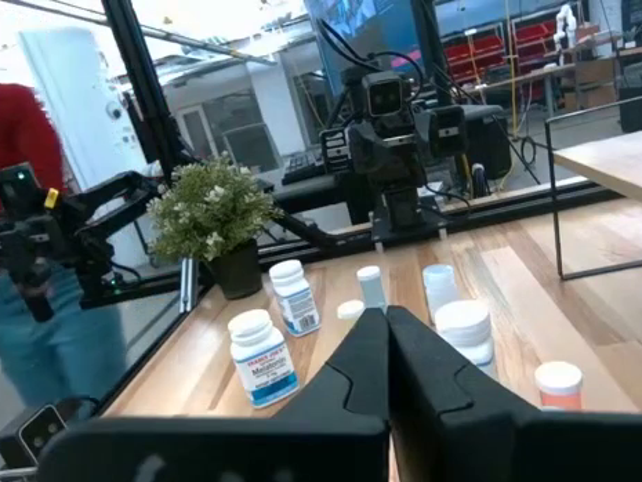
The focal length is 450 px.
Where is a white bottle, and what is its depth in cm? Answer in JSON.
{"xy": [260, 352], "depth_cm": 41.1}
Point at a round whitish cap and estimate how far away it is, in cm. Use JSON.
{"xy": [558, 374], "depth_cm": 27.8}
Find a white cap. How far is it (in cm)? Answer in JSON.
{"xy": [463, 322], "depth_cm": 32.0}
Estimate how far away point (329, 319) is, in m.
0.564
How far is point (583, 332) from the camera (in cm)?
40.8
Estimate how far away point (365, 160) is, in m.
0.554
